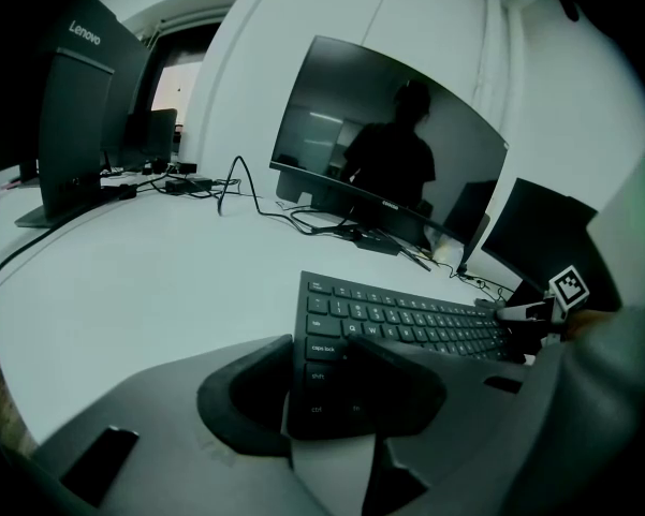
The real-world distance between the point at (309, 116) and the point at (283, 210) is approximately twenty-four centimetres.
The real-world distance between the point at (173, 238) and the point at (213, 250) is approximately six centimetres.
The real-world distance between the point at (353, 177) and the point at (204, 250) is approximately thirty-four centimetres.
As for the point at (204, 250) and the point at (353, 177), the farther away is the point at (353, 177).
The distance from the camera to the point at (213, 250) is eighteen centimetres.
